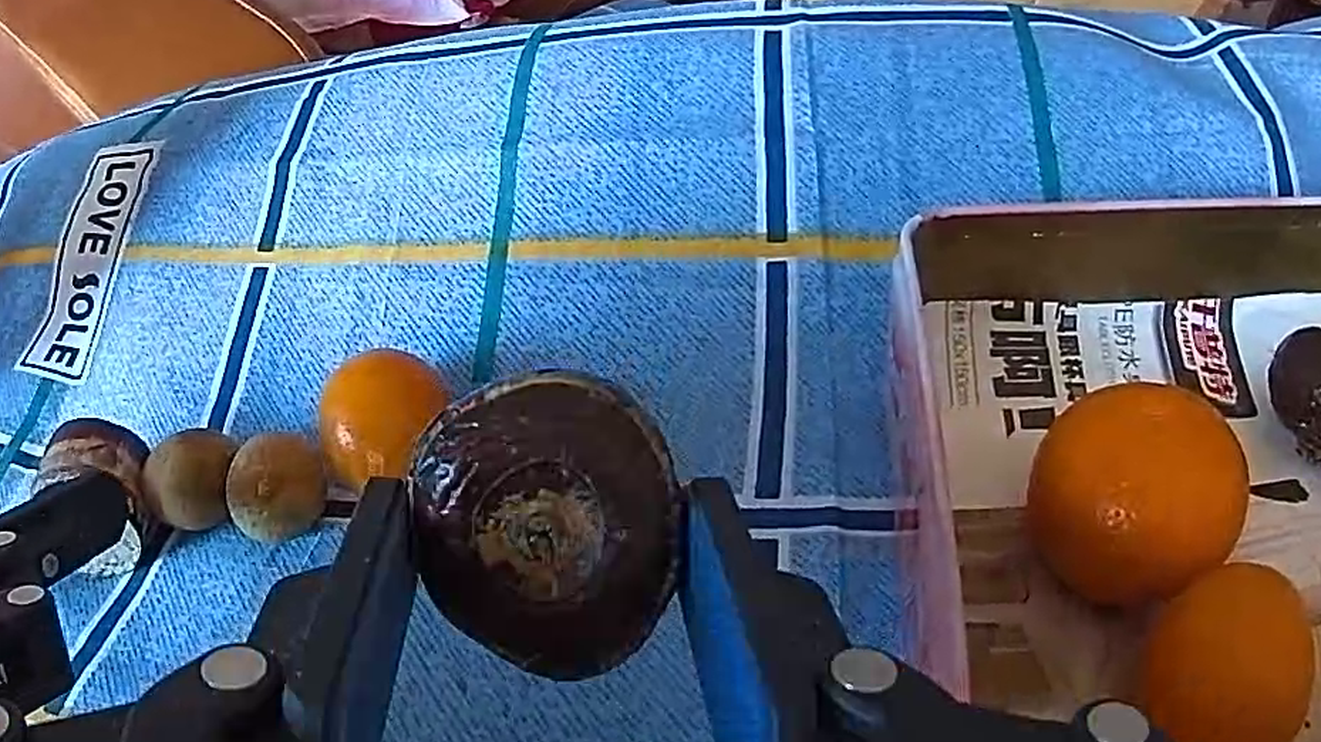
<question>I'm curious how wide the dark brown round fruit located at (541, 479) is. (in meters) Roughly is fine. Number only.</question>
<answer>0.03</answer>
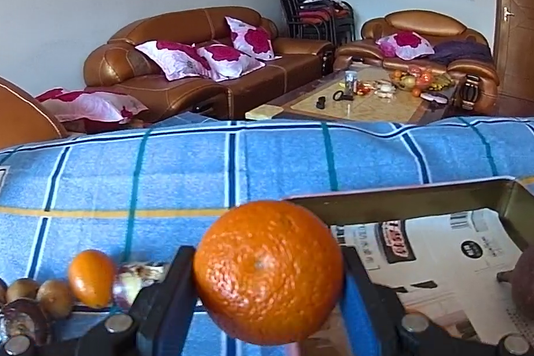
<question>I'm curious how wide the orange located at (268, 267) is. (in meters) Roughly is fine. Number only.</question>
<answer>0.04</answer>
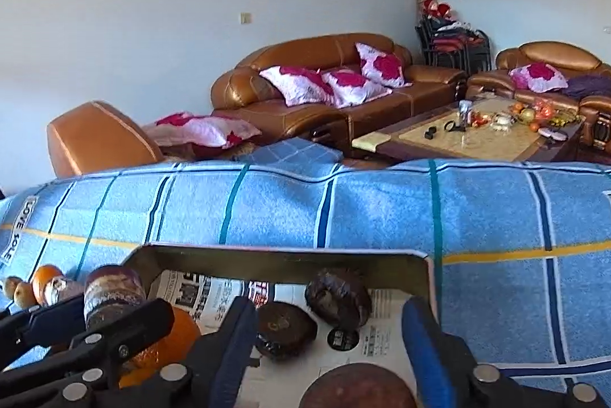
<question>I'm curious how wide the dark maroon round fruit located at (337, 295) is. (in meters) Roughly is fine. Number only.</question>
<answer>0.04</answer>
